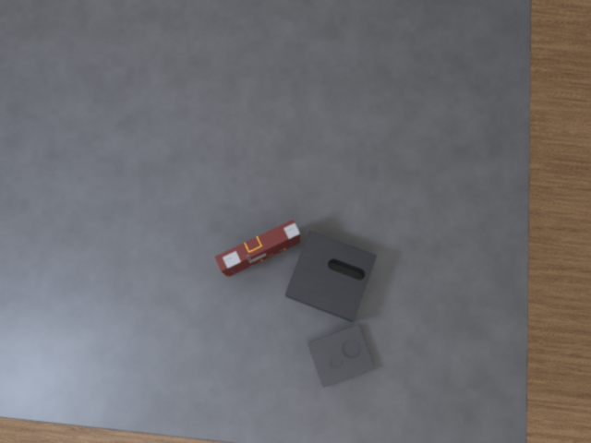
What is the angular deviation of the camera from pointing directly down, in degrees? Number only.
13
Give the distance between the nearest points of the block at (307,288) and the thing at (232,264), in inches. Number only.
0.5
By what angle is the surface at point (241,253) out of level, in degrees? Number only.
0
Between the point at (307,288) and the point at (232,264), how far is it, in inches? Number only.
5.7
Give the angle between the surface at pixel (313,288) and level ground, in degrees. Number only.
0
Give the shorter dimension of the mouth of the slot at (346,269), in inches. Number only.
0.9
